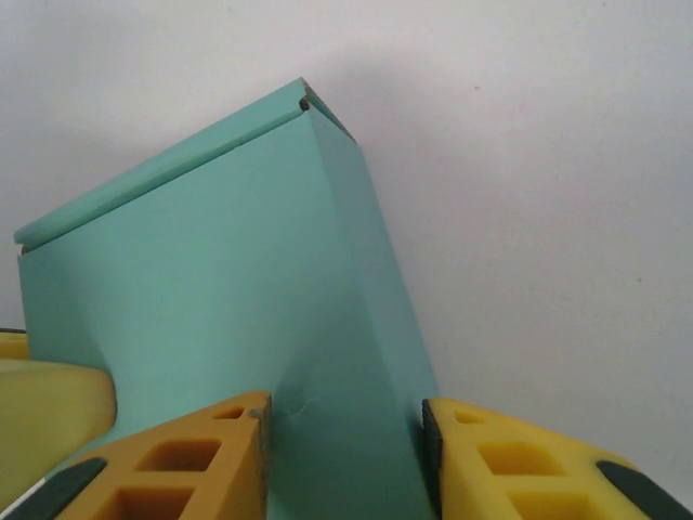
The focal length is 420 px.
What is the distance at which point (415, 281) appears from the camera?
0.413ft

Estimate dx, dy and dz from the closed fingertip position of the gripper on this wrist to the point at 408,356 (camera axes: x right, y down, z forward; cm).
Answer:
(1.3, -1.2, 0.7)

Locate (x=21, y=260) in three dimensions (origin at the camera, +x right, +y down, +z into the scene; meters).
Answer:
(-0.101, 0.000, 0.128)

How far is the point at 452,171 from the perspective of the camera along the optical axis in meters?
0.125

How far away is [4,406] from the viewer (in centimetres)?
9.5

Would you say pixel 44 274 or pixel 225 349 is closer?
pixel 225 349

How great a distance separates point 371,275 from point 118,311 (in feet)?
0.227

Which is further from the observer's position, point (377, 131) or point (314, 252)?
point (377, 131)

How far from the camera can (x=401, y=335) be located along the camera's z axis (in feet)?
0.336

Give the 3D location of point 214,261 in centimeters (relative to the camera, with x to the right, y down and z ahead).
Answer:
(-3.2, 0.0, 10.0)

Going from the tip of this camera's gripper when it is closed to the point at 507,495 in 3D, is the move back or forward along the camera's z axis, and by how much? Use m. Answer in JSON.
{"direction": "back", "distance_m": 0.037}

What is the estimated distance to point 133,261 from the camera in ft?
0.364

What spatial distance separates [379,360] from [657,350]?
0.238 feet

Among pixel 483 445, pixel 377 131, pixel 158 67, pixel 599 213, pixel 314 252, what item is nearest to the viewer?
pixel 483 445

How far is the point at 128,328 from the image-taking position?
0.110m

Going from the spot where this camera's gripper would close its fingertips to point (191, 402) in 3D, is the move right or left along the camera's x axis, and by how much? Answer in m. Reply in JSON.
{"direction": "left", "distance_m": 0.039}

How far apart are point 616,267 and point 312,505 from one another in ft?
0.307

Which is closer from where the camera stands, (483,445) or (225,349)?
(483,445)

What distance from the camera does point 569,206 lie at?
4.46 inches

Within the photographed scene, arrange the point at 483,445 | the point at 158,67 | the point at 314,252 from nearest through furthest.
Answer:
1. the point at 483,445
2. the point at 314,252
3. the point at 158,67

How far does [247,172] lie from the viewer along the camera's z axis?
9.8cm

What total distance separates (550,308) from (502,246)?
2.1 centimetres

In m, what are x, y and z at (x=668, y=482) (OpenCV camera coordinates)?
(0.077, 0.053, 0.100)

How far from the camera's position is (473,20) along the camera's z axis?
127 millimetres

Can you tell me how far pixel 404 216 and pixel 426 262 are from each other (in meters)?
0.016

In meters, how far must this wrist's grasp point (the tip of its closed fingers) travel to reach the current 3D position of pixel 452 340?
0.041

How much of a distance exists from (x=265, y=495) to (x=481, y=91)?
0.390 feet
